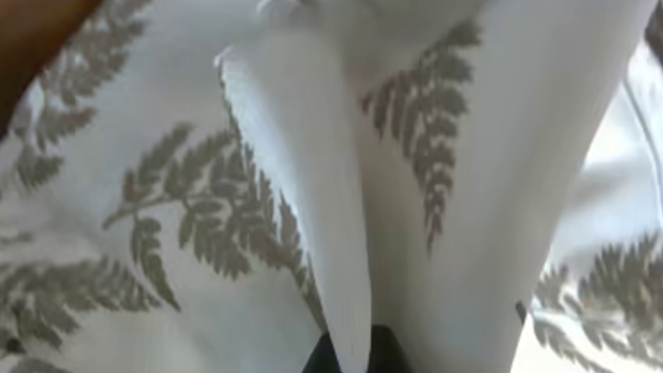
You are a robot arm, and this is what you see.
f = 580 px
Q1. What's the difference between how far point [192, 203] is and how far point [613, 321] is from the camera? I need it in meters.
A1. 0.029

